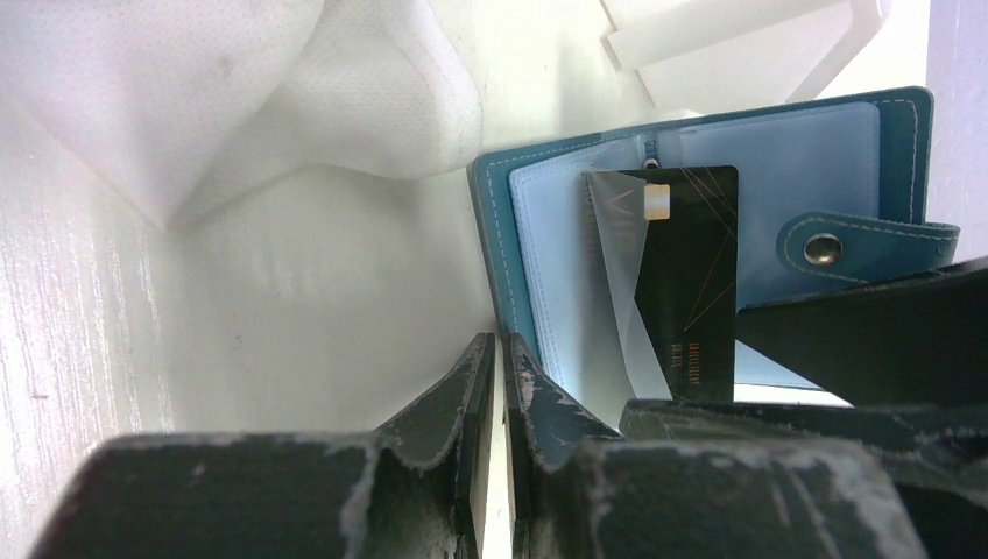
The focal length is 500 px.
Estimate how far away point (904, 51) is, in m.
0.362
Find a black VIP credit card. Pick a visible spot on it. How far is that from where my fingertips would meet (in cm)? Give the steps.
Where the fingertips would meet: pixel (495, 344), depth ≈ 14.9 cm
Black VIP credit card: pixel (687, 276), depth ≈ 16.3 cm
Forward = object depth − fingertip depth = 16.3 − 14.9 = 1.4 cm
Right of the fingertips ≈ 6.2 cm
Down from the fingertips ≈ -2.0 cm
Total distance = √(forward² + right² + down²) = √(1.4² + 6.2² + (-2.0)²) = 6.7 cm
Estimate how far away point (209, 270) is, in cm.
10.7
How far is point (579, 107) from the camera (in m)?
0.170
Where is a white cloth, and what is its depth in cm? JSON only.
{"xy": [204, 96], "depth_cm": 8.9}
